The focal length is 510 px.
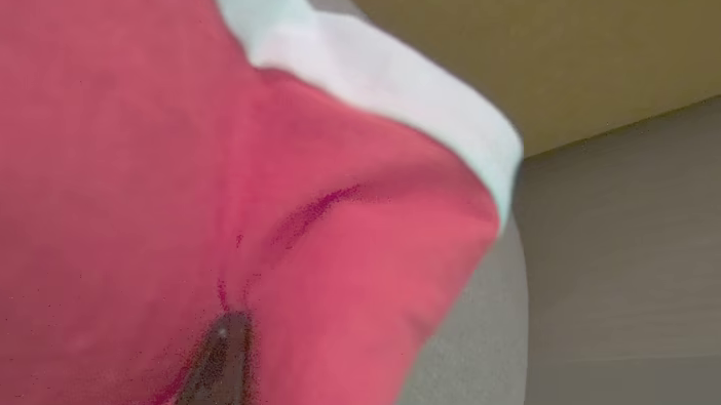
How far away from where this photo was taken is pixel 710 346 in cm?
33.3

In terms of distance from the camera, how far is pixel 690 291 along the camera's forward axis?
0.359 meters

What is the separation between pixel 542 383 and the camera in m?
0.396

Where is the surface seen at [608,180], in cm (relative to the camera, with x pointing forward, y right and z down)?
(43.2, 18.6, -1.4)

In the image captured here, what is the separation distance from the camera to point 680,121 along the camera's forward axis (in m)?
0.418

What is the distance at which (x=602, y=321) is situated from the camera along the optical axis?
38.2 cm

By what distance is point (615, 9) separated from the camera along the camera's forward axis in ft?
1.100

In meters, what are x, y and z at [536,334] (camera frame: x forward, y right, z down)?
(0.407, 0.133, 0.102)

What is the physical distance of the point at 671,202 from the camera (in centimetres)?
39.7

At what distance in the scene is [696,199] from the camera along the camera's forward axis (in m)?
0.387

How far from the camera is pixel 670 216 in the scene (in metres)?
0.393

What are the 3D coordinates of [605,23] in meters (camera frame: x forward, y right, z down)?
(0.343, 0.140, -0.102)
